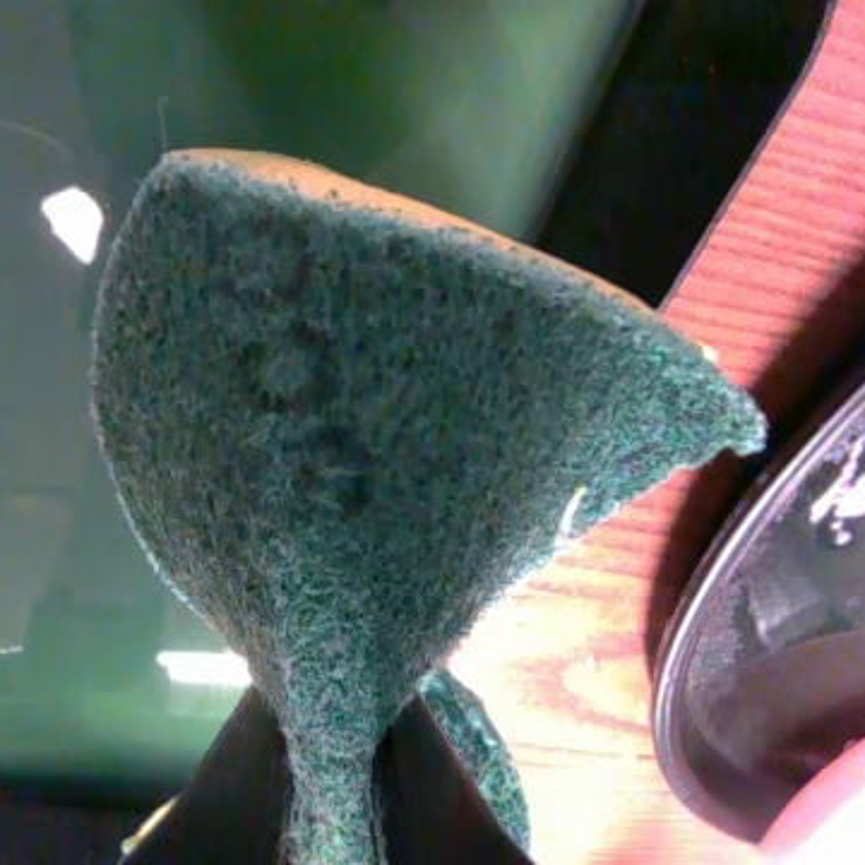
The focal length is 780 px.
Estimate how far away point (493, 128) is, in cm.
13.1
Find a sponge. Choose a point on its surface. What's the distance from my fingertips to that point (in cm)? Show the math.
Where the fingertips would meet: pixel (321, 710), depth ~ 9.5 cm
Sponge: pixel (376, 380), depth ~ 7.4 cm
Ahead = object depth - fingertip depth = 7.4 - 9.5 = -2.1 cm
Right of the fingertips ~ 0.5 cm
Down from the fingertips ~ -3.9 cm
Distance = sqrt(ahead**2 + right**2 + down**2) = sqrt((-2.1)**2 + 0.5**2 + (-3.9)**2) = 4.5 cm
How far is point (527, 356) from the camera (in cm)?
7.6
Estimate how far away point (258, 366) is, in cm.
7.5
